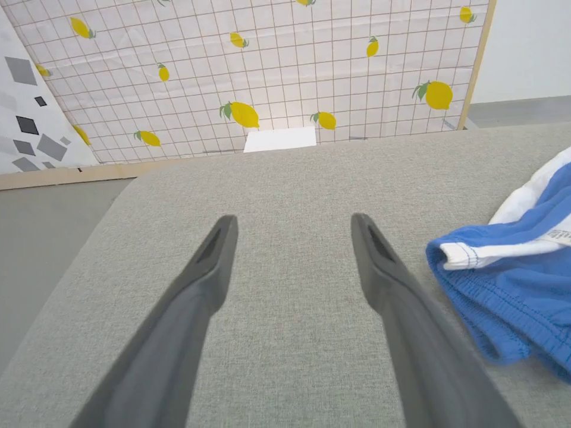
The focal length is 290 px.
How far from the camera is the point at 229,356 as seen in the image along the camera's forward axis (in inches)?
9.00

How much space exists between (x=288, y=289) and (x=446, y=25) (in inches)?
33.04

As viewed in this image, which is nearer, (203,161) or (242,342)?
(242,342)

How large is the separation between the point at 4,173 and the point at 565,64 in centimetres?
211.6

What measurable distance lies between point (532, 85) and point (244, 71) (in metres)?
1.023

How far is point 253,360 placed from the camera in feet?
0.733

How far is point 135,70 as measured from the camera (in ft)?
2.678

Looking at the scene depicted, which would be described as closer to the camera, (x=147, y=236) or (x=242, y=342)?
(x=242, y=342)

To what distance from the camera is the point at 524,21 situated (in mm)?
865

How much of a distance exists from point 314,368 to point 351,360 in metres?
0.028

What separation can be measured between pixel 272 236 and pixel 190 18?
0.718 meters

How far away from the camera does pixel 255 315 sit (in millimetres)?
247

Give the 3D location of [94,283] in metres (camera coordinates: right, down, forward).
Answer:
(-0.207, 0.075, 0.311)

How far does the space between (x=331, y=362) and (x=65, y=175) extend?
127.8cm

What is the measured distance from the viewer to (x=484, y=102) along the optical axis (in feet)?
3.451

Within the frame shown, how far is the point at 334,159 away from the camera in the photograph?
40.5 centimetres

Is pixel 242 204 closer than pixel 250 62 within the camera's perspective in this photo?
Yes

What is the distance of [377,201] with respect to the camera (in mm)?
321

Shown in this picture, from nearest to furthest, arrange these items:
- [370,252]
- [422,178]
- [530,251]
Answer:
[370,252]
[530,251]
[422,178]

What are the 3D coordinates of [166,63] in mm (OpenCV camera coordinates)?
(-339, -429, 804)

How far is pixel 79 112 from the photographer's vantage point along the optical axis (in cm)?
90.8

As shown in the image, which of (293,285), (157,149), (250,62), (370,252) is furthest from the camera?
(157,149)

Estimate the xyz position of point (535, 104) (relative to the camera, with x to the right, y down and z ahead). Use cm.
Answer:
(93.5, -40.8, 105.2)
